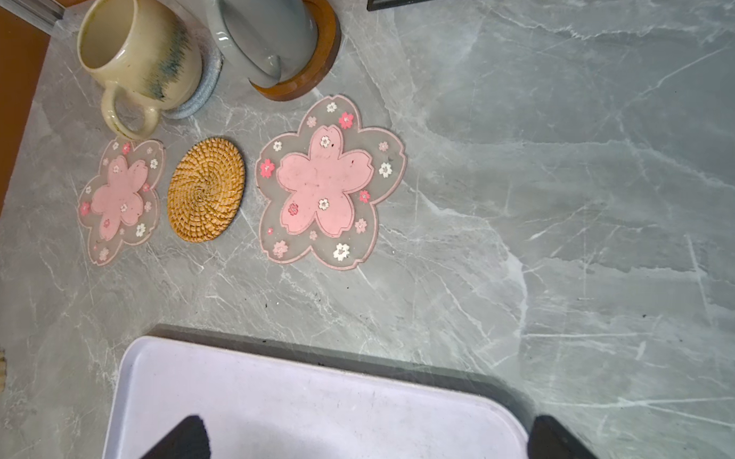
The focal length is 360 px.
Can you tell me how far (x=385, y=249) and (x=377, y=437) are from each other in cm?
13.0

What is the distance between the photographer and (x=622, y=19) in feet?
0.839

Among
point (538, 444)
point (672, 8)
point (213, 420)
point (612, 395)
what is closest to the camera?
point (538, 444)

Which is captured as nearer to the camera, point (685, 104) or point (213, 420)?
point (685, 104)

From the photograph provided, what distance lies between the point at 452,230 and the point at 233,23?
0.749 feet

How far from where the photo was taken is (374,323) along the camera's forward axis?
0.282m

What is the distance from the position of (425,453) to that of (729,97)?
28.9 cm

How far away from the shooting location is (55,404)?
16.16 inches

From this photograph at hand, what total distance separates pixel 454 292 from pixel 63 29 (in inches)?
28.77

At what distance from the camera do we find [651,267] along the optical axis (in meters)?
0.220

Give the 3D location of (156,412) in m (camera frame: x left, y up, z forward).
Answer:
(0.204, -0.165, 0.346)

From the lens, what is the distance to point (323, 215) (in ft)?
1.044

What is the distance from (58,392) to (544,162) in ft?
1.811

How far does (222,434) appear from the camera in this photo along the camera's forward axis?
31.3cm

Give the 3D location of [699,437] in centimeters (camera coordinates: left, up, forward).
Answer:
(-18.3, -10.7, 19.7)

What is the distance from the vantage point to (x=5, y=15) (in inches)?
23.01

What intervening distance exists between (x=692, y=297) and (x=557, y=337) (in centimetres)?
7.7

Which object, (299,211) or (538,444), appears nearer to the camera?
(538,444)

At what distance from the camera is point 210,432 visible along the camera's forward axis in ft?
1.043

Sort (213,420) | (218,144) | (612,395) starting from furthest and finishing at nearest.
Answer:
(218,144) > (213,420) > (612,395)

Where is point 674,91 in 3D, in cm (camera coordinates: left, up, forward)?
(-20.1, 8.4, 23.4)

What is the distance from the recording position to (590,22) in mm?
264

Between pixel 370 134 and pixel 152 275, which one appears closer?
pixel 370 134
